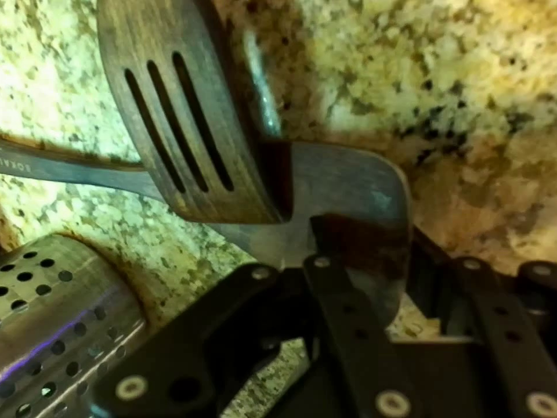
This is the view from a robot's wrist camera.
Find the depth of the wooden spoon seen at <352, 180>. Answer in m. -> 0.149 metres
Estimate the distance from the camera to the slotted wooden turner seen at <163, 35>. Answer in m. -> 0.145 metres
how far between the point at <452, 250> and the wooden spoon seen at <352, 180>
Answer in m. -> 0.057 metres
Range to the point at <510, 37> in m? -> 0.133 metres
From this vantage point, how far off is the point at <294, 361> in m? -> 0.248 metres
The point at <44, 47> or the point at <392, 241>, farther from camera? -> the point at <44, 47>
